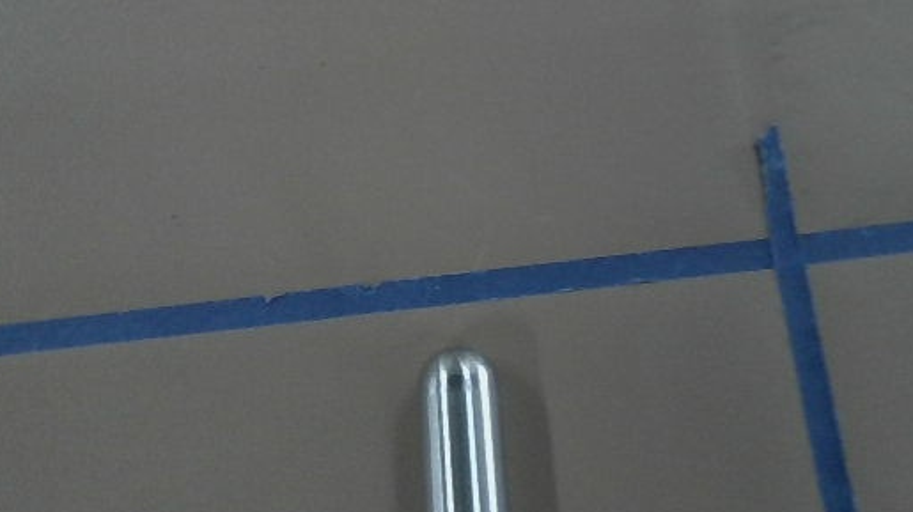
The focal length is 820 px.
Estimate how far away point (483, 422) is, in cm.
25.2
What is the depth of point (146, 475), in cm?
25.4
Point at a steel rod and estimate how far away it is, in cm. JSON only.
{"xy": [461, 484], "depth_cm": 24.8}
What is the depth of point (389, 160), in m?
0.273
